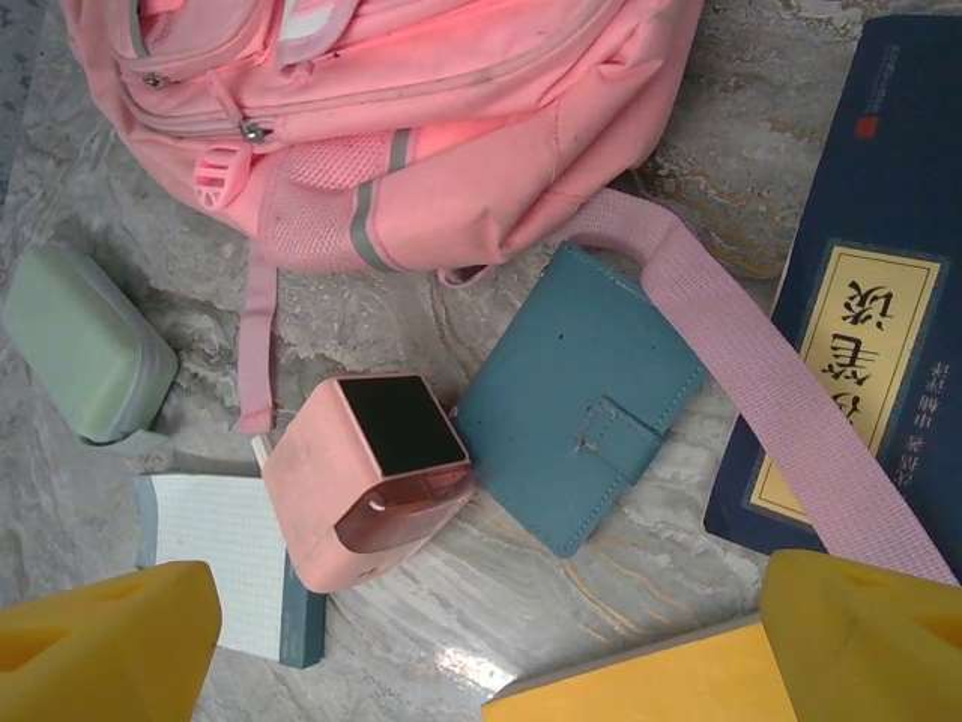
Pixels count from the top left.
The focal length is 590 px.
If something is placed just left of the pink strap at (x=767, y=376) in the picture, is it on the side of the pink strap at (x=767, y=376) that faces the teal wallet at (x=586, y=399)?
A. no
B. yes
B.
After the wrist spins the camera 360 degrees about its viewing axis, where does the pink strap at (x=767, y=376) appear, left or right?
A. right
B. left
A.
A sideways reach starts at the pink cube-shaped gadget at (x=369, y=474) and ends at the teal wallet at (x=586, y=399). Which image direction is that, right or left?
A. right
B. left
A.
